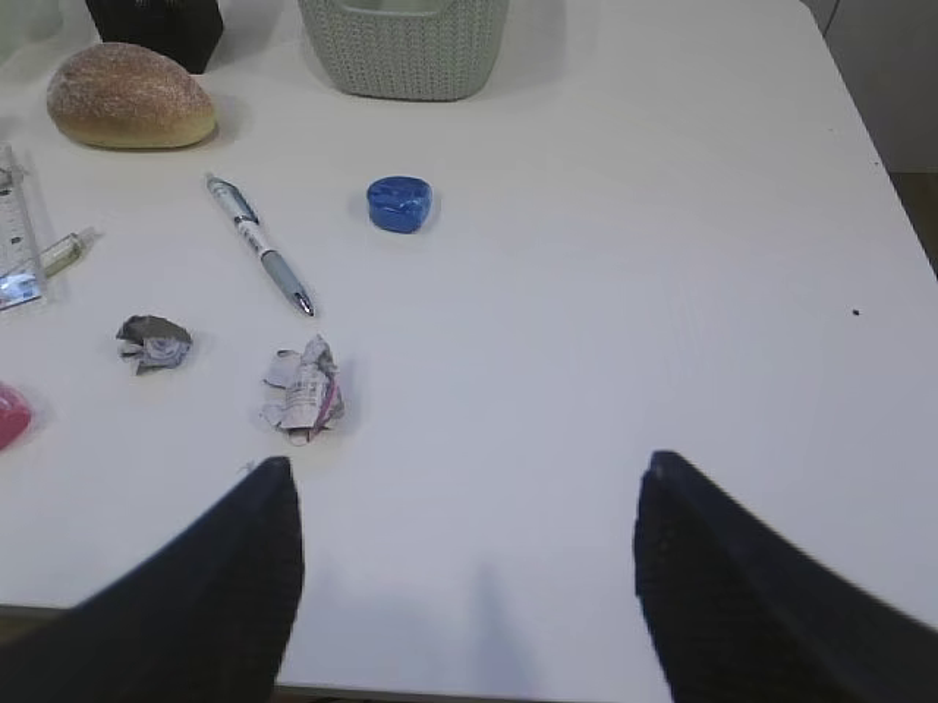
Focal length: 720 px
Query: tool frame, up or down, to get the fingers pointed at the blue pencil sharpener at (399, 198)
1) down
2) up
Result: 1) down
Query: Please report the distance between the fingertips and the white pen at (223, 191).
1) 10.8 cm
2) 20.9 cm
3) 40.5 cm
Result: 3) 40.5 cm
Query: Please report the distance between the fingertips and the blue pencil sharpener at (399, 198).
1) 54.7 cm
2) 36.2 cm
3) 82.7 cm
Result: 2) 36.2 cm
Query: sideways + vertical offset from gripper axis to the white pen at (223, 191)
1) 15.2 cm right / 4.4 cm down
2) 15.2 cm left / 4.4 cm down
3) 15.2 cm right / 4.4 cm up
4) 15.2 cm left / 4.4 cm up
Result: 2) 15.2 cm left / 4.4 cm down
